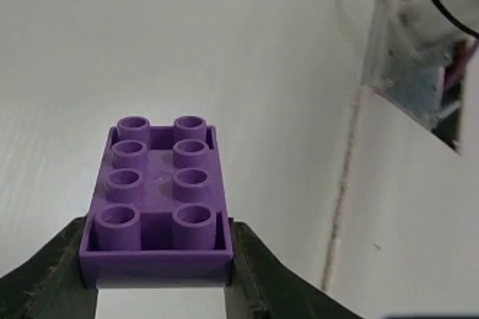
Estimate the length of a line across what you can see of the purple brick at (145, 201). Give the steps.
Real span ≈ 3.1 cm
Opposite edges: (92, 201), (224, 201)
Span in the image = 224 − 92 = 132 px
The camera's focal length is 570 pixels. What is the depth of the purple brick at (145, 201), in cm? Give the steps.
Depth = focal length × real span / span in the image = 570 × 3.1 / 132 = 13.4 cm
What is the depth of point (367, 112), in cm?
44.7
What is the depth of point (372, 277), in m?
0.417
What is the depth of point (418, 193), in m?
0.465
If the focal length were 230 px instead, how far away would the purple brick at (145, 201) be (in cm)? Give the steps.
Depth = focal length × real span / span in the image = 230 × 3.1 / 132 = 5.4 cm
